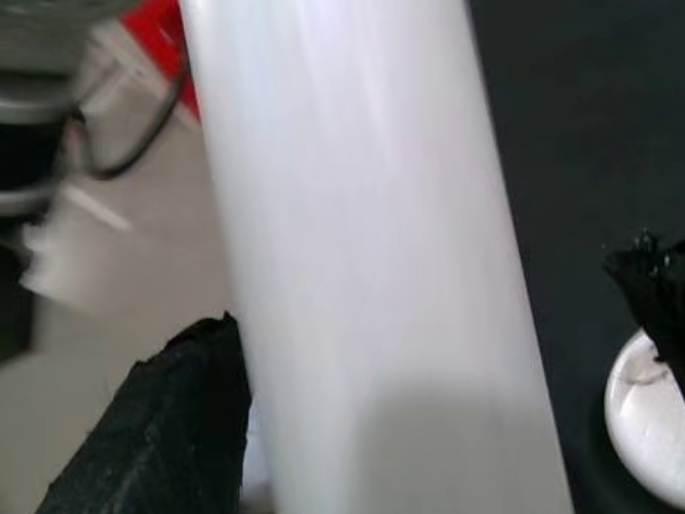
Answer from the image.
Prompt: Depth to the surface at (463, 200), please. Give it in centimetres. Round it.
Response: 7 cm

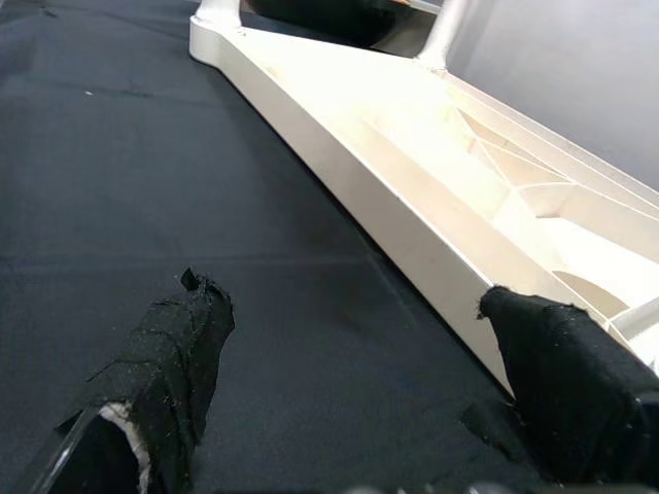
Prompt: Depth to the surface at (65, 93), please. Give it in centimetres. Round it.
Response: 29 cm

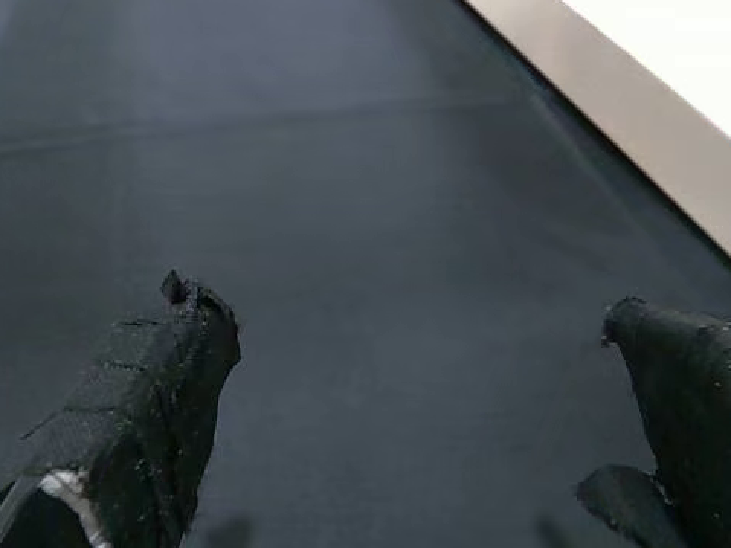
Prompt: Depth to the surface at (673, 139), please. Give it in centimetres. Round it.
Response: 22 cm

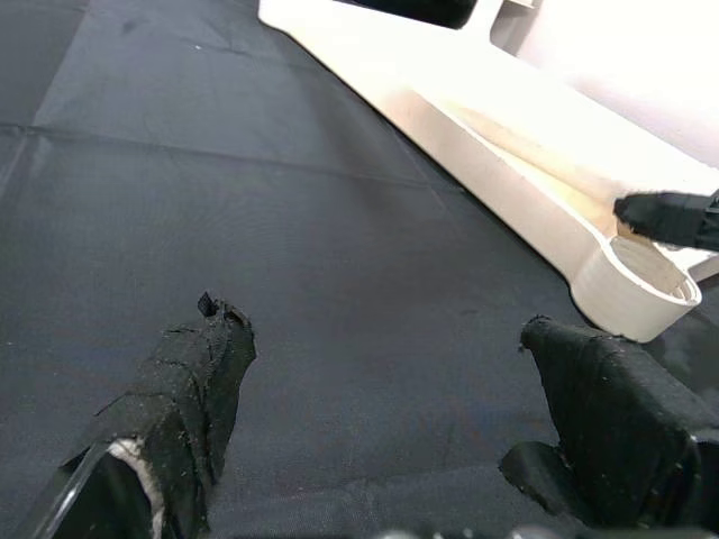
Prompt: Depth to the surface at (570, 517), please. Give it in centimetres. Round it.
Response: 7 cm

